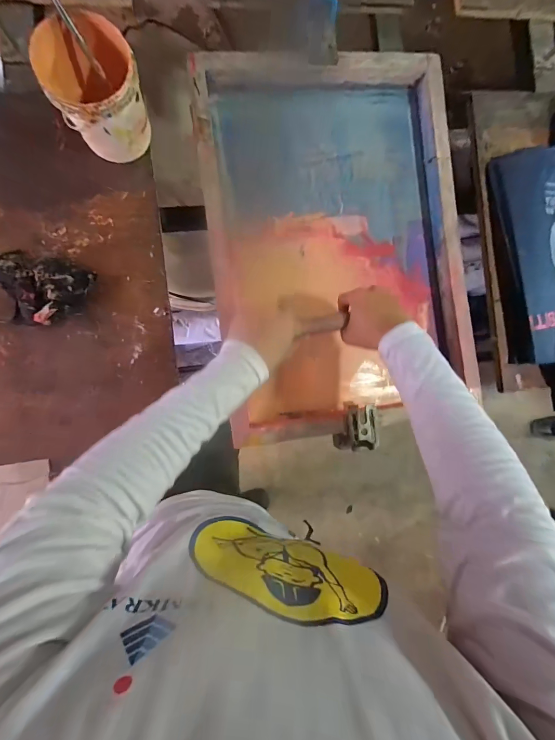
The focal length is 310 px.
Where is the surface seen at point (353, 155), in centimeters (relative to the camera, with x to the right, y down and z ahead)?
(14.4, -40.5, 59.2)

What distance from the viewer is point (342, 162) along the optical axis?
58.8 cm

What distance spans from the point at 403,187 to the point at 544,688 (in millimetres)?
691

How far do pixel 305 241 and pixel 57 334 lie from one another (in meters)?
0.45

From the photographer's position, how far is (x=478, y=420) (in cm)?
34.4

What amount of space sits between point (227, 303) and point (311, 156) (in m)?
0.32

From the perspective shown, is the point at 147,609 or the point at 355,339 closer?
the point at 147,609

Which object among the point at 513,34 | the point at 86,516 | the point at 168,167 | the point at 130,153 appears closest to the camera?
the point at 86,516

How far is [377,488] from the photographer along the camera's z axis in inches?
62.21

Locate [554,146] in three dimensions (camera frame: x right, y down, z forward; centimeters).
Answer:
(56.3, -45.6, 63.9)

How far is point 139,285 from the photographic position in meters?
0.54

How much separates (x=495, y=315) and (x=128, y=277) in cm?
70.2

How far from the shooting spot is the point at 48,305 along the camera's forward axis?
0.49 m

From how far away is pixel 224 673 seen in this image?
0.18m

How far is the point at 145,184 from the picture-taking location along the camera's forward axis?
55.0 centimetres

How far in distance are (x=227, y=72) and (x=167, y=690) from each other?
2.564 feet

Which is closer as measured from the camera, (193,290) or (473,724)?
(473,724)

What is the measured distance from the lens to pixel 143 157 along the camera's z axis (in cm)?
54.4

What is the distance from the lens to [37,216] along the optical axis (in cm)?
58.1

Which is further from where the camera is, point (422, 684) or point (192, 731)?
point (422, 684)

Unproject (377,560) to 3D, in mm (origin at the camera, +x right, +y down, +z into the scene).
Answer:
(454, 865, 1425)

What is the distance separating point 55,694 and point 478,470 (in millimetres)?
372

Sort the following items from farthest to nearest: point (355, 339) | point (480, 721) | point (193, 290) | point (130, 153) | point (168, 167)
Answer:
point (168, 167), point (193, 290), point (130, 153), point (355, 339), point (480, 721)
